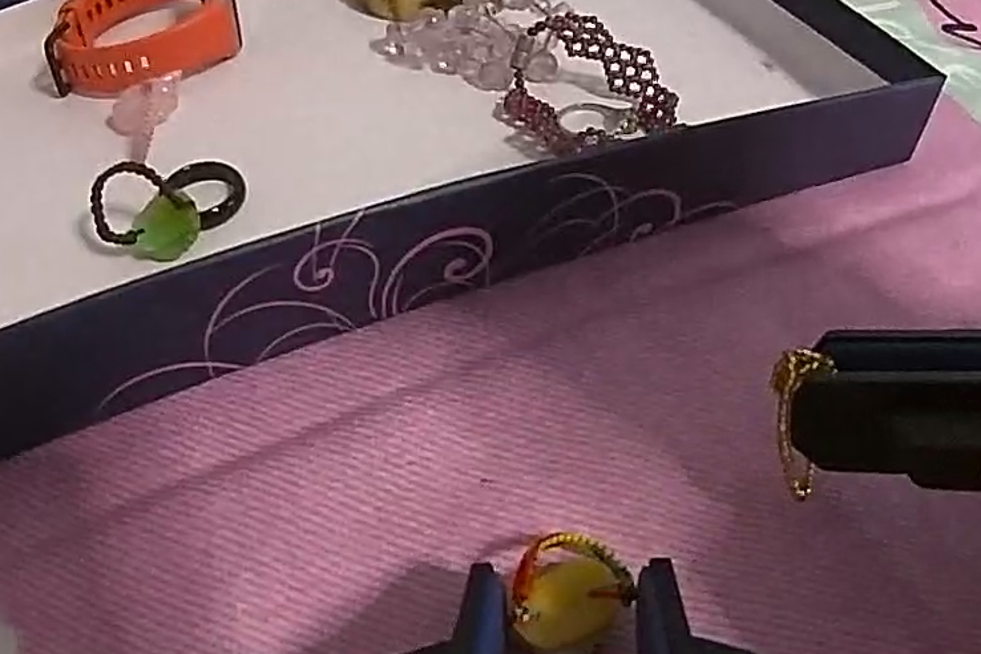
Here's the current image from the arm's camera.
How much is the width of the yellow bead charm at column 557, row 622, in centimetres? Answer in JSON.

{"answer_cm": 1.8}

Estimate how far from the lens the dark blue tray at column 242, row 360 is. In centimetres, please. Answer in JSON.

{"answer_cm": 15.1}

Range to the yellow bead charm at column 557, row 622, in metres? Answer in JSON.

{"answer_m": 0.120}

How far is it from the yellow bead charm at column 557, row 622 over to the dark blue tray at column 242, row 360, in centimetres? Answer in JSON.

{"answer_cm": 8.0}

